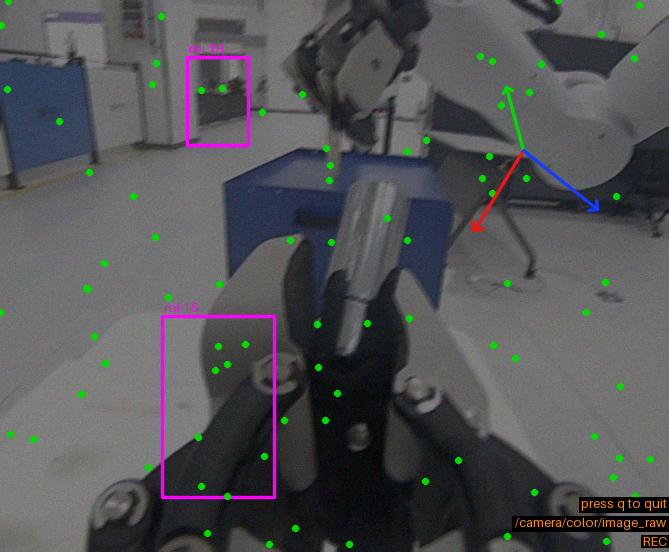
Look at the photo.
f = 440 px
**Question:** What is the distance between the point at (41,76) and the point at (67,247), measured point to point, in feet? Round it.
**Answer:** 8

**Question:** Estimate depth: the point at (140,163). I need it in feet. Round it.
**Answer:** 17

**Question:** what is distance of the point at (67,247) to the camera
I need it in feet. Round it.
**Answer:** 9

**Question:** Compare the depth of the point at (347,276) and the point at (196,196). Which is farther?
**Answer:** point at (196,196)

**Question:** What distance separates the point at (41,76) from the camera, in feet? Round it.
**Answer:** 14

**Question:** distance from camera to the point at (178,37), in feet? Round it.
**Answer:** 18

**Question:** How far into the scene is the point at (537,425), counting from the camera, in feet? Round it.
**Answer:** 5

